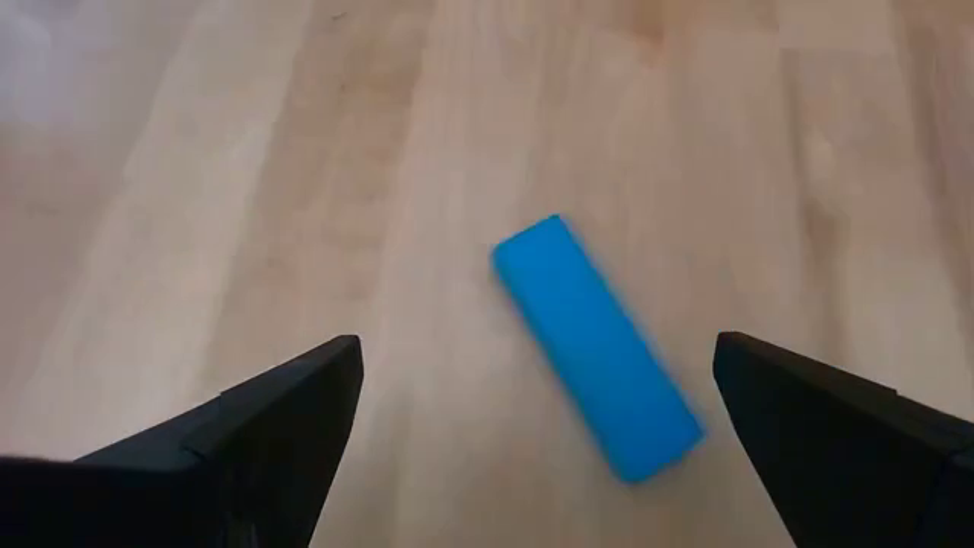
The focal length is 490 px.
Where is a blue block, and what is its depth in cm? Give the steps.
Position in the image: (644, 425)
Endpoints: (519, 235), (667, 463)
Size in pixels = √((667 − 519)² + (463 − 235)²) = 272 px
Actual size ≈ 7.6 cm
Distance = focal length × actual size ÷ size in pixels = 490 × 7.6 ÷ 272 = 13.7 cm
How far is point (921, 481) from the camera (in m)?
0.061
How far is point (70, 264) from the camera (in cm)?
15.5
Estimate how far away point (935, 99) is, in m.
0.186
